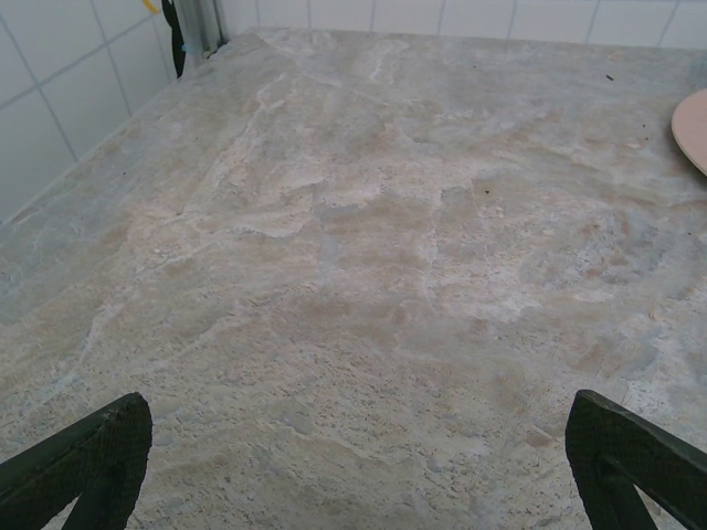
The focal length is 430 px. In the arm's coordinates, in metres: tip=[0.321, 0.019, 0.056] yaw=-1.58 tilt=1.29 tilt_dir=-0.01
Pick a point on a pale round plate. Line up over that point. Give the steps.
Pale round plate: at (690, 113)
Where the gripper would land: (357, 500)
Error right in the image ≈ 0.237 m
Error up in the image ≈ 0.246 m
Image right, in the arm's axes = (cos(yaw), sin(yaw)) = (cos(-1.58), sin(-1.58)) = (-0.009, -1.000)
Image up, in the arm's axes = (-sin(yaw), cos(yaw)) = (1.000, -0.009)
Move = error right × image right + error up × image up = 0.237 × (-0.009, -1.000) + 0.246 × (1.000, -0.009) = (0.244, -0.239) m
Target = tip + move = (0.321, 0.019) + (0.244, -0.239) = (0.565, -0.220) m
Length of the move = √(0.244² + (-0.239)²) = 0.342 m
Already lined up (within 0.02 m)? 0.342 ≥ 0.02, so no
